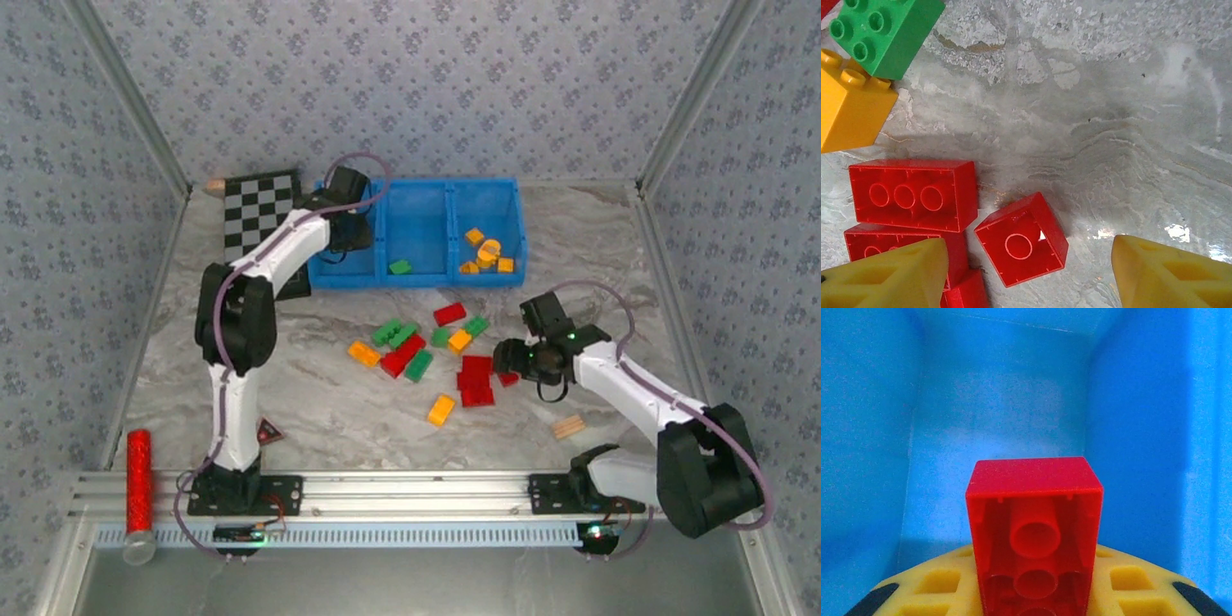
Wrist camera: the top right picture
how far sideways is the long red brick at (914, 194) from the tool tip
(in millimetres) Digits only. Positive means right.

-57

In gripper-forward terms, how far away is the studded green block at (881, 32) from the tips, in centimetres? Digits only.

5.6

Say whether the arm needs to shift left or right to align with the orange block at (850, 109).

left

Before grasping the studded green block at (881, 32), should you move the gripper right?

no

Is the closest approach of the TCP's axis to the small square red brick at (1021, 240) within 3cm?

yes

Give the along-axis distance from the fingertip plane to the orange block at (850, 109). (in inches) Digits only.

1.9

